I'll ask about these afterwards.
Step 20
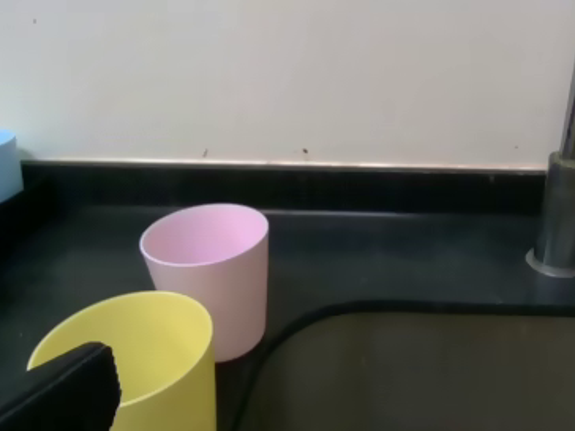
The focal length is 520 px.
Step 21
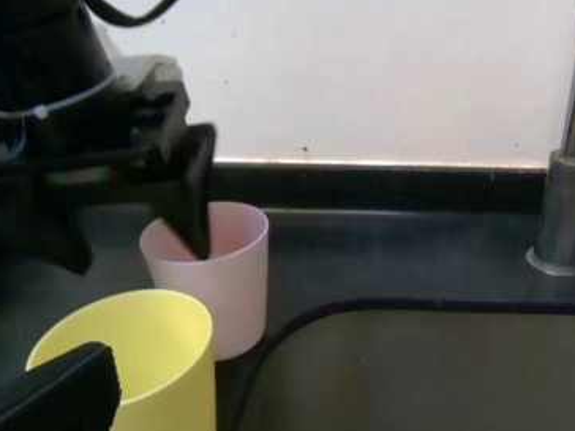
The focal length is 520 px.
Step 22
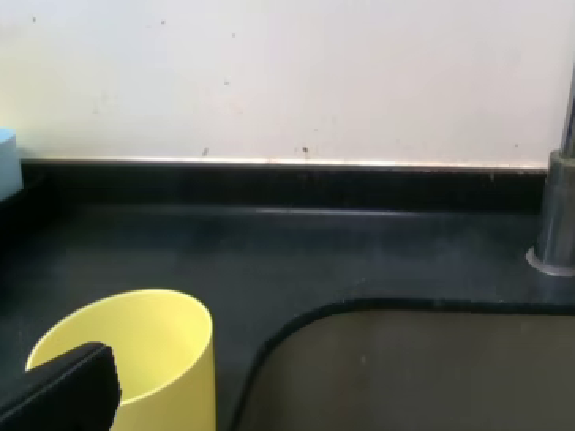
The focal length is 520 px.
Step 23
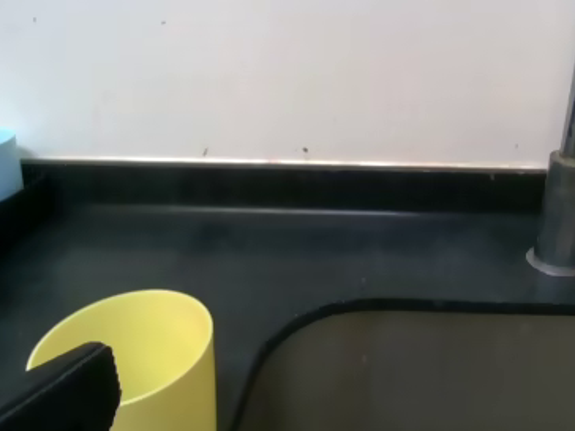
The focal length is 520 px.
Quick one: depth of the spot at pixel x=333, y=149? 19.9 inches
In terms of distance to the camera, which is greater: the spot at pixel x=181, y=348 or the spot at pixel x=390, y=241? the spot at pixel x=390, y=241
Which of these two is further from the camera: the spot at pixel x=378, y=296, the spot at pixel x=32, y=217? the spot at pixel x=32, y=217
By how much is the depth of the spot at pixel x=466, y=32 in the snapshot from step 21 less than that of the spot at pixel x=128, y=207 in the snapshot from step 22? 4.5 inches
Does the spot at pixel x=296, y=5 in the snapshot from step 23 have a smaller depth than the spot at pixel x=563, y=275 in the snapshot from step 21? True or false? false
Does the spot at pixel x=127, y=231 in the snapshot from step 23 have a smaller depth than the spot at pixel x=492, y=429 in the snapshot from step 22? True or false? false
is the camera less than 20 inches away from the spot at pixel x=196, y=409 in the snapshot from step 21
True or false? true
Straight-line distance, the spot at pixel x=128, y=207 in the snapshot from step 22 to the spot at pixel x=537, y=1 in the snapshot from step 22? 17.0 inches
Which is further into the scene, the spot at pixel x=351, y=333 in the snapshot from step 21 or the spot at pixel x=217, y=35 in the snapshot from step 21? the spot at pixel x=217, y=35 in the snapshot from step 21
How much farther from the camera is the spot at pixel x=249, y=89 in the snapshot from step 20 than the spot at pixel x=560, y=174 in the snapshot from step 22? 5.3 inches
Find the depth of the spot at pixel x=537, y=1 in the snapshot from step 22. 16.3 inches
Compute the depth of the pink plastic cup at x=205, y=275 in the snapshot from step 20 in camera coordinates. 11.8 inches
